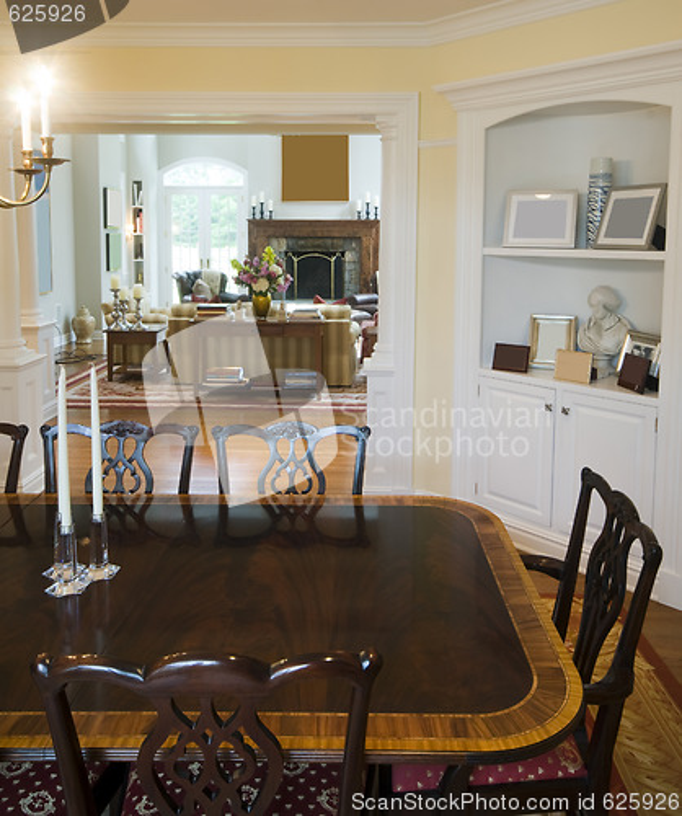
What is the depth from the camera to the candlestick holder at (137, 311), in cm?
989.8
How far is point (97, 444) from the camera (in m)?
2.148
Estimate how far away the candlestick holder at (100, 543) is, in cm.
228.9
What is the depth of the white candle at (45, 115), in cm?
230.3
